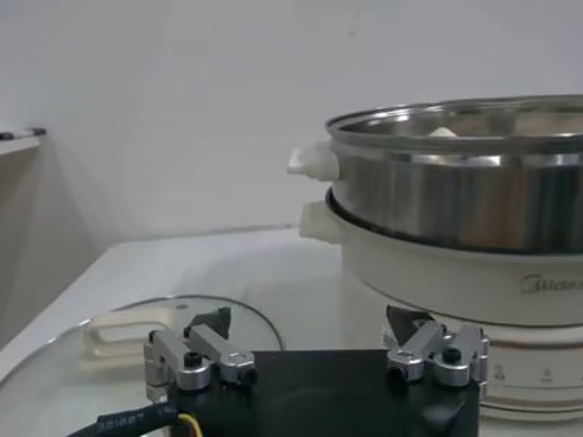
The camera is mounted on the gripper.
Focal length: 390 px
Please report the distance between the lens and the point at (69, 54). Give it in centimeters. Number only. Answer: 67.7
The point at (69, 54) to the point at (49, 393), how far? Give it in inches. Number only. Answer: 22.2
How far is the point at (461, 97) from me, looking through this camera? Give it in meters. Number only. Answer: 0.680
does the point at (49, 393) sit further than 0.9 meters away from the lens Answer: no
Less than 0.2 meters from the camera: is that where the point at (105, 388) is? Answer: no
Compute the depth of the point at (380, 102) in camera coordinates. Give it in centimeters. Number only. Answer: 68.7
